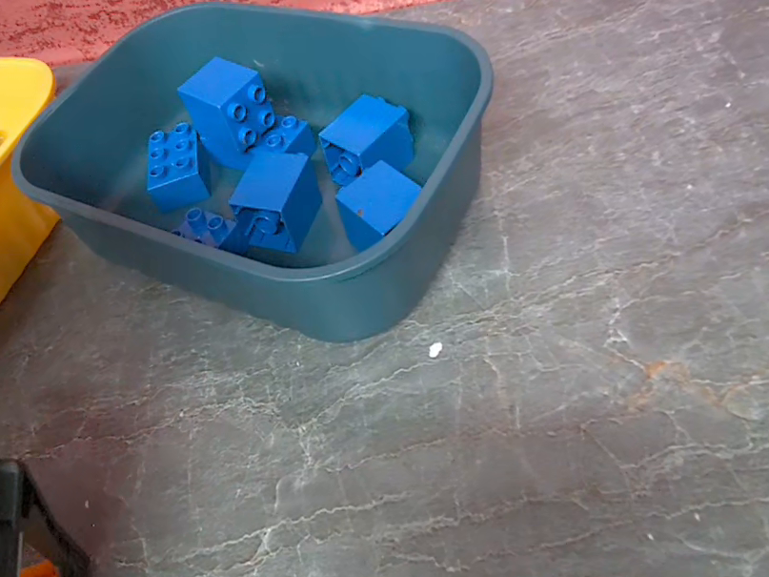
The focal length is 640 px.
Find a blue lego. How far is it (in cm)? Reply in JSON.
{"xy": [378, 199], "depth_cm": 31.3}
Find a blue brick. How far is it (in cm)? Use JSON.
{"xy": [276, 199], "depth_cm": 33.0}
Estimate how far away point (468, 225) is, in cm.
33.8
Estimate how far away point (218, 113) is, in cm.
35.4
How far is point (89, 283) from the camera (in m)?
0.376
